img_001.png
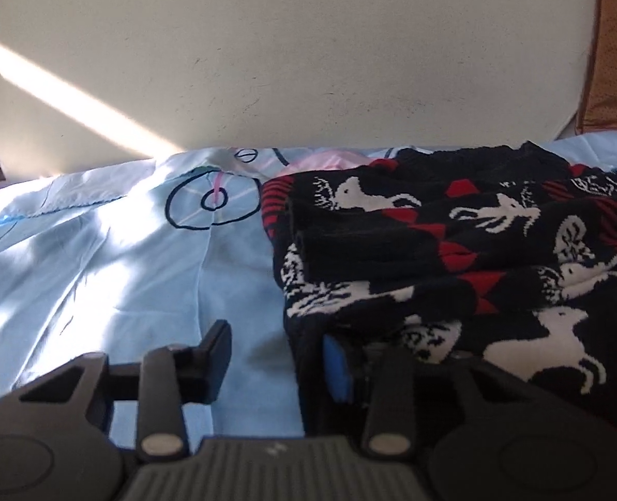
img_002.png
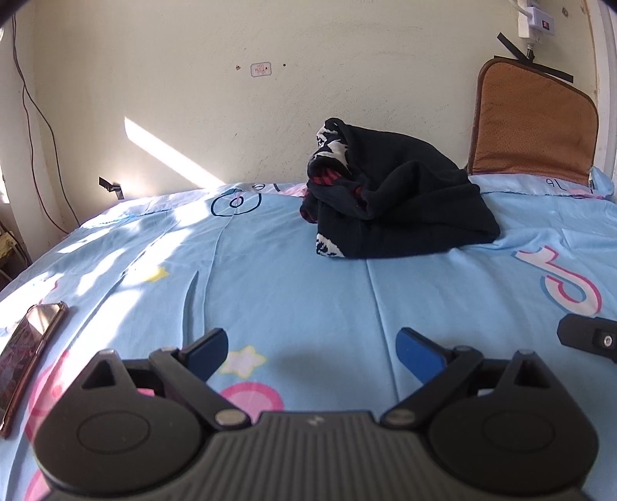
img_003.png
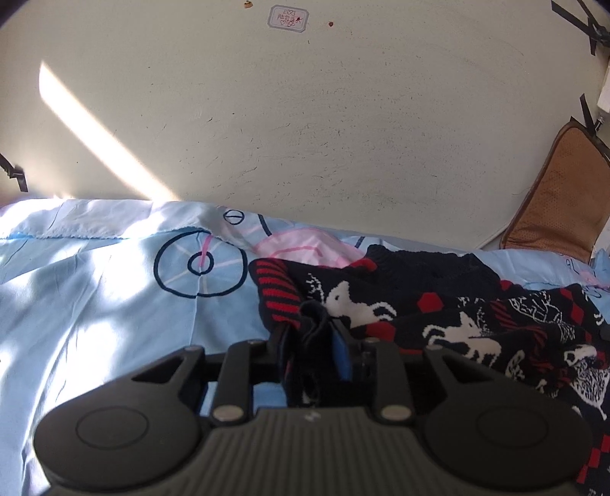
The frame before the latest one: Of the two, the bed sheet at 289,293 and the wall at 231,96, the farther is the wall.
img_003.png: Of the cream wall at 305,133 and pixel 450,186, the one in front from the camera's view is the cream wall at 305,133.
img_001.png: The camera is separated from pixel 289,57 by 12.4 inches.
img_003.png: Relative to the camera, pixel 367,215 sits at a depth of 12.7 inches.
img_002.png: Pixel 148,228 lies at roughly 14.3 inches from the camera.
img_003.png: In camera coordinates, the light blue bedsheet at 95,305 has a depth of 6.1 inches.
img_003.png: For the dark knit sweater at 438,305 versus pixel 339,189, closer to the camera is the dark knit sweater at 438,305.
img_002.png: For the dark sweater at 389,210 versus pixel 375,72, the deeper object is pixel 375,72.
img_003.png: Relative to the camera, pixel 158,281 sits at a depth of 7.6 inches.
